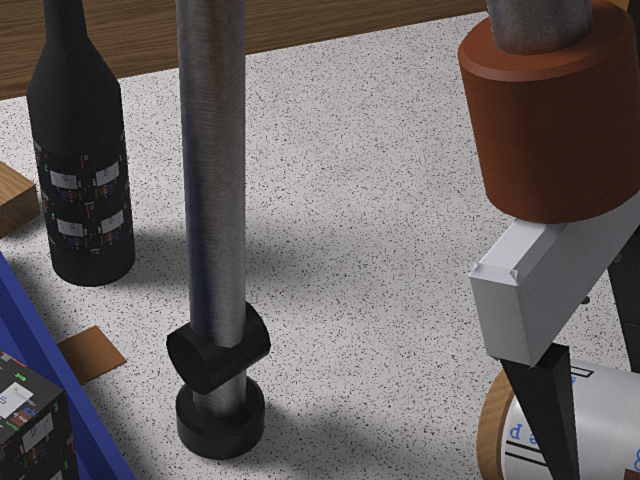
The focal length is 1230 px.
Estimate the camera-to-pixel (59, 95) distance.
I'd estimate 96.2cm.
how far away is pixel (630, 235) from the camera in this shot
57.6cm or so.
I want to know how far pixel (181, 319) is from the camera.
The camera is 107.0cm from pixel (181, 319).
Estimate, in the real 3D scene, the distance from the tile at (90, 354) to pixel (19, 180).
Just about 20.5cm.
